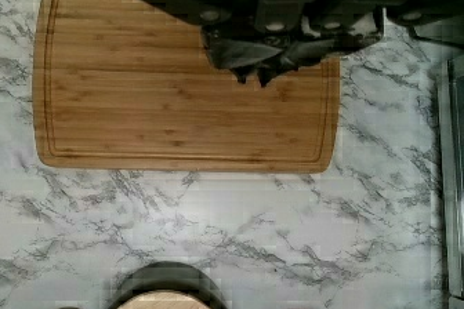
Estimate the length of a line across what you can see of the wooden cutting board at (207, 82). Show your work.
Physical size ~ 42.1 cm
Opposite edges: (33, 78), (339, 85)
Size in pixels = sqrt((339 - 33)**2 + (85 - 78)**2) = 306 px
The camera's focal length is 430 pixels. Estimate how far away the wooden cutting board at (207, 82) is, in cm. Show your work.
Distance from the camera = focal length * physical size / size in pixels = 430 * 42.1 / 306 = 59.2 cm
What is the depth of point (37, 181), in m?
0.59
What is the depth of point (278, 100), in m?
0.59
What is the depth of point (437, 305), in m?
0.59
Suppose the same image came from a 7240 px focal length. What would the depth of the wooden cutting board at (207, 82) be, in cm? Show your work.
Distance from the camera = focal length * physical size / size in pixels = 7240 * 42.1 / 306 = 996.1 cm
